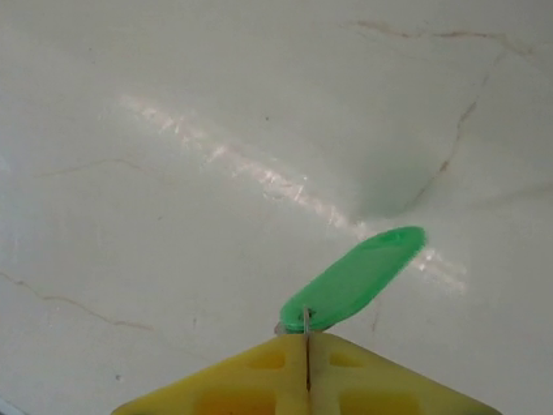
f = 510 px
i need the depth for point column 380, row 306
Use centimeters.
approx. 15.8cm
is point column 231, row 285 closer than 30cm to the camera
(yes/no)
yes
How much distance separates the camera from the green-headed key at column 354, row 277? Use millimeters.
approx. 138mm
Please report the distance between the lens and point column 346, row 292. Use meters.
approx. 0.130m
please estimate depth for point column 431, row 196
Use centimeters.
approx. 13.9cm
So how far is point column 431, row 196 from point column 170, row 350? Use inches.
approx. 4.5in
